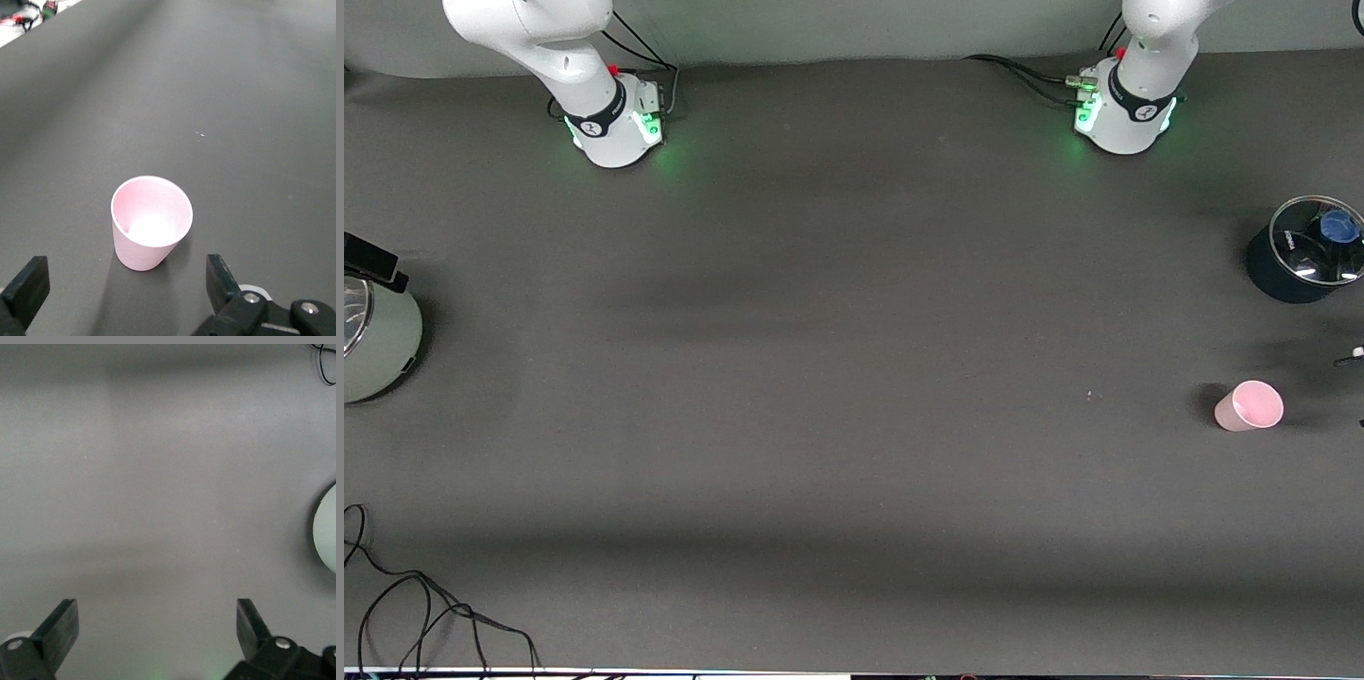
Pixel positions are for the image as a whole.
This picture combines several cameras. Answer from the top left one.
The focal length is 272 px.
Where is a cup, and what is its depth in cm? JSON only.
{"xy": [150, 221], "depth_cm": 31.6}
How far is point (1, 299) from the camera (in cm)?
10.9
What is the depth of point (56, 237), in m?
0.299
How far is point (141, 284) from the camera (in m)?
0.280
